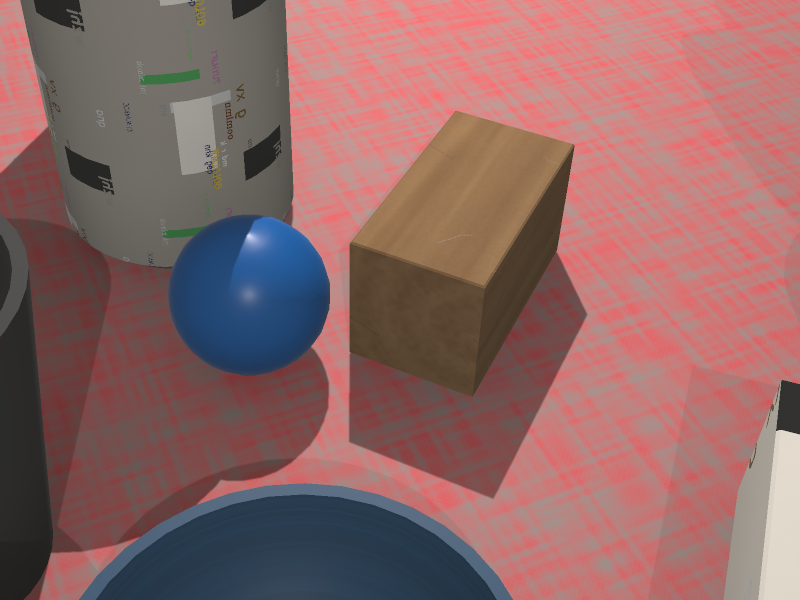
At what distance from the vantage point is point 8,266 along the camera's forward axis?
0.217 meters

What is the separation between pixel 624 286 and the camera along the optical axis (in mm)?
335

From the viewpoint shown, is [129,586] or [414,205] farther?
[414,205]

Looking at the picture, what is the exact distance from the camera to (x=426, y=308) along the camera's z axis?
0.286m

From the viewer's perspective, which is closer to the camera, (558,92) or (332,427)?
(332,427)

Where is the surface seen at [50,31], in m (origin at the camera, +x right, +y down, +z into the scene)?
(-0.089, -0.068, 0.281)

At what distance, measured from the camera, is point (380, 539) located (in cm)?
23.9

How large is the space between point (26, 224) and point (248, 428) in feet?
0.368

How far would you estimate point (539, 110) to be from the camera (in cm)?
40.3

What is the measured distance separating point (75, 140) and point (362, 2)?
0.189 meters

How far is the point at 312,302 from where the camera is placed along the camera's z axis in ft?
0.930

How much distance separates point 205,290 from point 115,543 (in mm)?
64

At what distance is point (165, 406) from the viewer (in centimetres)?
29.4

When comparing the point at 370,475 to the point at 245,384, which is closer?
the point at 370,475

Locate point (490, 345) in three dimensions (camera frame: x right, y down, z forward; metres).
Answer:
(0.024, 0.012, 0.300)

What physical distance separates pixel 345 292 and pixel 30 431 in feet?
0.406

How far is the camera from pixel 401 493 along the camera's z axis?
0.905ft
